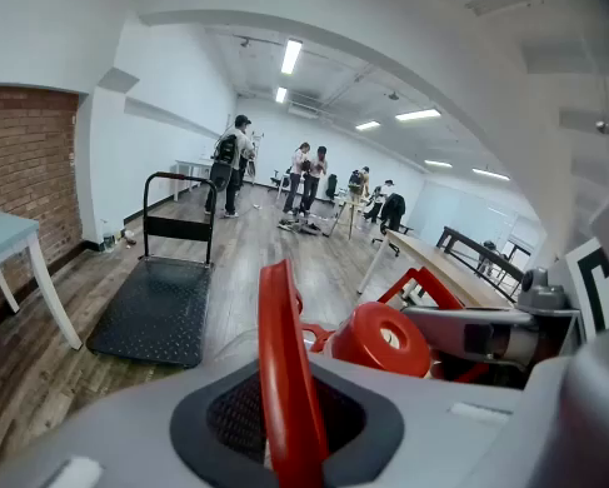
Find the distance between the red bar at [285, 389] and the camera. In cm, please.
5.7 centimeters.
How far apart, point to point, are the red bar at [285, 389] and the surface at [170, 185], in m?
3.679 meters.
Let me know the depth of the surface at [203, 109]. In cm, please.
309.7 centimeters.
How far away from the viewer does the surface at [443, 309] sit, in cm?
14.2 centimeters.
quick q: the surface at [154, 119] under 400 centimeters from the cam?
Yes.
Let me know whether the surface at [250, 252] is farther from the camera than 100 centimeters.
Yes.
